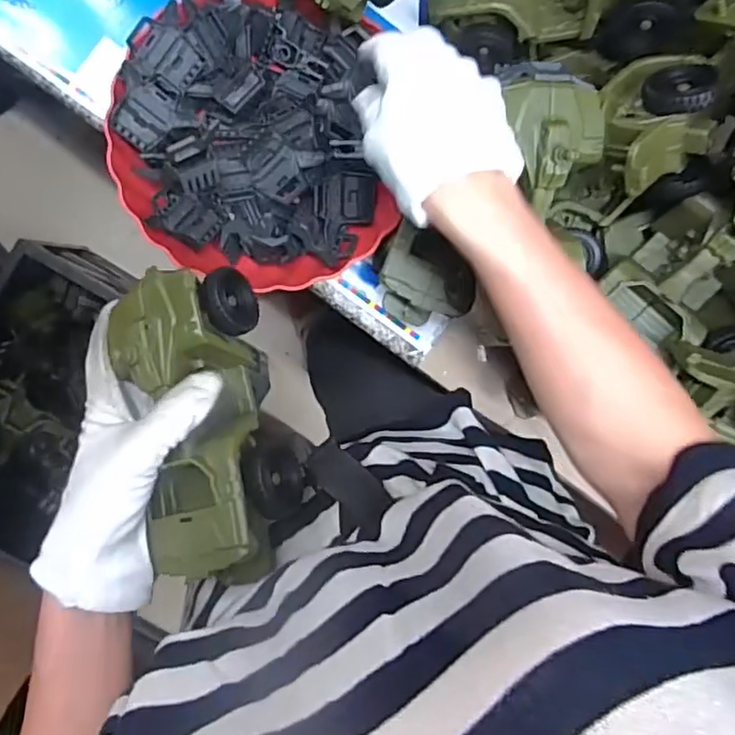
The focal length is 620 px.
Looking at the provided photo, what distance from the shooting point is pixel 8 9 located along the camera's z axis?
45.5cm

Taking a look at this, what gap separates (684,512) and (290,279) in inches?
11.83

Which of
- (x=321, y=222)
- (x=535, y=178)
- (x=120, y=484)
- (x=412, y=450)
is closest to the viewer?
(x=120, y=484)

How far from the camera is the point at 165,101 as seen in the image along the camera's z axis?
1.460ft

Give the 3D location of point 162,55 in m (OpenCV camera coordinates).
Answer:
(-0.160, -0.244, 0.437)

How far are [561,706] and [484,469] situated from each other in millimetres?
233

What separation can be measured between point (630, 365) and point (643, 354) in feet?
0.04

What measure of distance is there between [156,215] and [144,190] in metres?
0.03

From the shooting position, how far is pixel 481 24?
0.47m

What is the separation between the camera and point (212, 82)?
1.537 feet

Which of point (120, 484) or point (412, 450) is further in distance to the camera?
point (412, 450)

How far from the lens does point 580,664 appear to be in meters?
0.22

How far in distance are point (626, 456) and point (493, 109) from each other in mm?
213

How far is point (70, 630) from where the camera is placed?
338 mm

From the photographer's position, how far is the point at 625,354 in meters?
0.36

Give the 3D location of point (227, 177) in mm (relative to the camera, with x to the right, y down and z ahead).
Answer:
(-117, -159, 485)

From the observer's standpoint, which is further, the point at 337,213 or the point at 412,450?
the point at 337,213

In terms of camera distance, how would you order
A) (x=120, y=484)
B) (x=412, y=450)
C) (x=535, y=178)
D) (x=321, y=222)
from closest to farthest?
(x=120, y=484), (x=535, y=178), (x=412, y=450), (x=321, y=222)

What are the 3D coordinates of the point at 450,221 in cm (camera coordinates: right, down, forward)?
(4.6, -8.5, 35.1)

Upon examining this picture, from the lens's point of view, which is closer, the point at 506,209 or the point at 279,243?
the point at 506,209

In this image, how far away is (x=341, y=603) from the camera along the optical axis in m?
0.29

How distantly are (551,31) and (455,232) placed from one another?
223 millimetres

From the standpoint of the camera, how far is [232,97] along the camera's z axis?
455 millimetres
